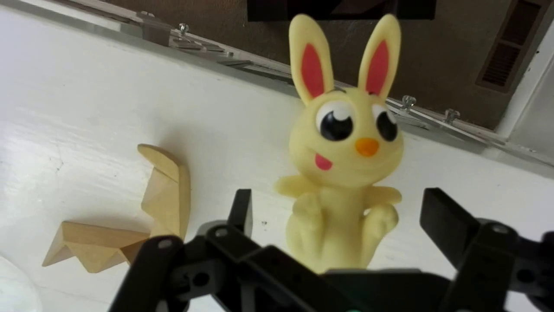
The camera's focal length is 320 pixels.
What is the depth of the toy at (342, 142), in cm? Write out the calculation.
Actual size ≈ 5.4 cm
Edge pixels: (289, 140), (404, 146)
Apparent size = √((404 − 289)² + (146 − 140)²) = 115 px
Depth = focal length × actual size / apparent size = 320 × 5.4 / 115 = 15.0 cm
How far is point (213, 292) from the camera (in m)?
0.12
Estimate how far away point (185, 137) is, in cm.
18.9
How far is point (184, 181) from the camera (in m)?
0.19
